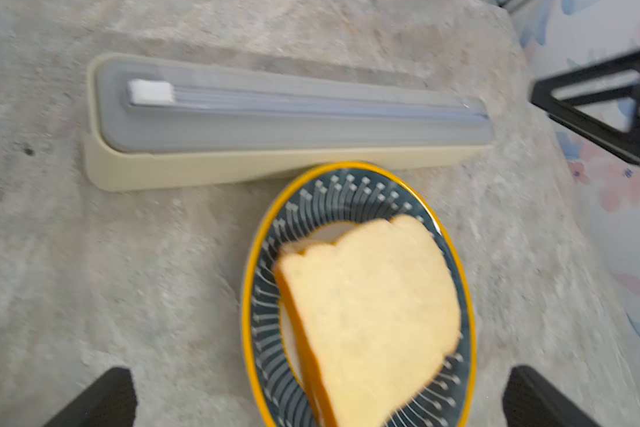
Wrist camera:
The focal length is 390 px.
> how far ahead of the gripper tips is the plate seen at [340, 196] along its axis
It's 0.197 metres.
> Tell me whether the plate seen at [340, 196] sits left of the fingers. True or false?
false
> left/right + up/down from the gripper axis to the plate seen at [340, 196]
Move the gripper 0.014 metres right and 0.073 metres down.
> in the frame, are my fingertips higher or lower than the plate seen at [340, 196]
The fingertips are lower in the frame.
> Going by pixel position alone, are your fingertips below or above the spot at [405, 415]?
The fingertips appear above the spot at [405, 415] in the picture.
